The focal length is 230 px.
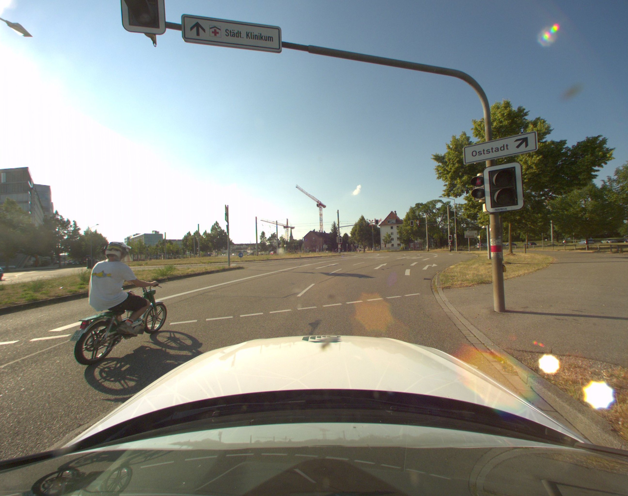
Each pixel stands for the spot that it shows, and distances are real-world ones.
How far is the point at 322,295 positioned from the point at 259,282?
4443 mm

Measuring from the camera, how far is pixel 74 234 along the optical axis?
54054mm

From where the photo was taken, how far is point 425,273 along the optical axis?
12.9 meters

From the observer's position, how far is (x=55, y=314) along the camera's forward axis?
583 centimetres

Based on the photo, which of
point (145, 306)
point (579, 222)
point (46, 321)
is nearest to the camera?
point (145, 306)

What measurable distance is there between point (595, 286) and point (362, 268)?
10902 millimetres

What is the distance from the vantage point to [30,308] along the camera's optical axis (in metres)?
6.67

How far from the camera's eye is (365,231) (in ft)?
243

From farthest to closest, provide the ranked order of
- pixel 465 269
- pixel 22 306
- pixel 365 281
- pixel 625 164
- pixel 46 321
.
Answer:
1. pixel 625 164
2. pixel 465 269
3. pixel 365 281
4. pixel 22 306
5. pixel 46 321

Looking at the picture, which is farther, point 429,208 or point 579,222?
point 429,208

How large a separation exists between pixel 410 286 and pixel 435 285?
83 centimetres

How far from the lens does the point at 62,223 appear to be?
51372 millimetres

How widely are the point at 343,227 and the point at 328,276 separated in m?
34.5

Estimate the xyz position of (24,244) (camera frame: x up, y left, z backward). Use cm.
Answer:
(38, 5423, -4329)

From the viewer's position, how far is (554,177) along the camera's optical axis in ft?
39.1

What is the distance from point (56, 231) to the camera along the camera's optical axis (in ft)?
166

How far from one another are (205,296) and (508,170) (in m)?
8.69

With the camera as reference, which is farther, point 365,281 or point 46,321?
point 365,281

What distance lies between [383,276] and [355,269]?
3849mm

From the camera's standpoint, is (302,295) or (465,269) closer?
(302,295)

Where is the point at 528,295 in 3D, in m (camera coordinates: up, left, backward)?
(-1.31, -5.68, -6.34)

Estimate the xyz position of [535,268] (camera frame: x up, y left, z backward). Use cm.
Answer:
(-110, -1083, -1170)

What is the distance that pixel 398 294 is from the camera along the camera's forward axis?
24.3 feet
